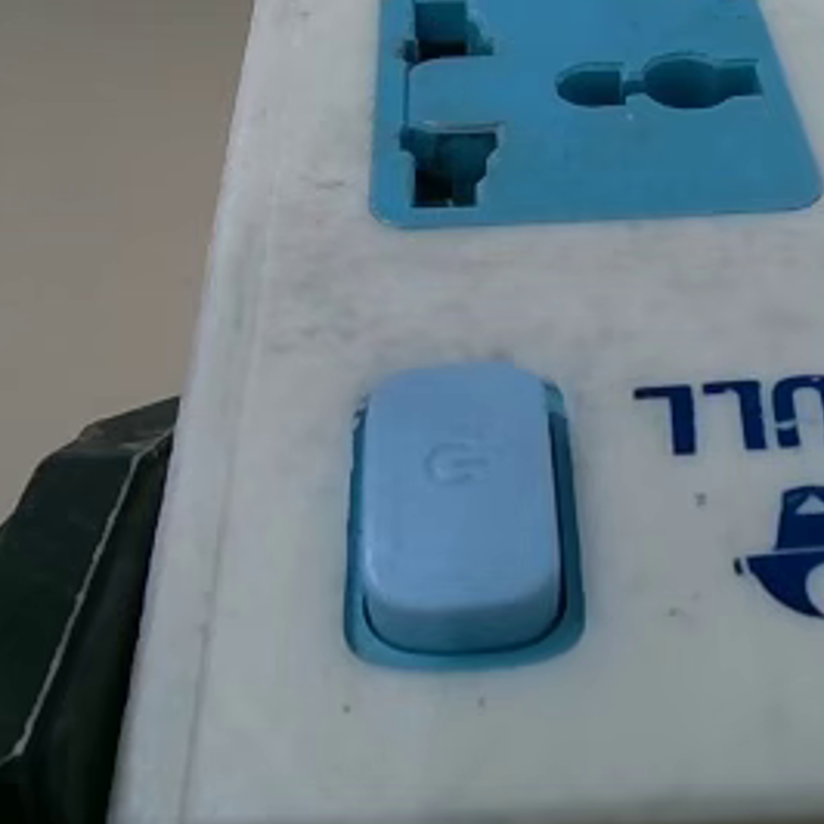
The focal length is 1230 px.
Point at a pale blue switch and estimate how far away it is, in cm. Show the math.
Pixel: (456, 503)
Endpoints: (351, 515), (561, 506)
Apparent span = √((561 − 351)² + (515 − 506)²) = 210 px
Real span ≈ 1.1 cm
Distance = focal length × real span ÷ apparent span = 1230 × 1.1 ÷ 210 = 6.4 cm
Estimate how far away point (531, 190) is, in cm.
8.7
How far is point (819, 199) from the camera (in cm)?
8.5
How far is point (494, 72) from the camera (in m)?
0.097
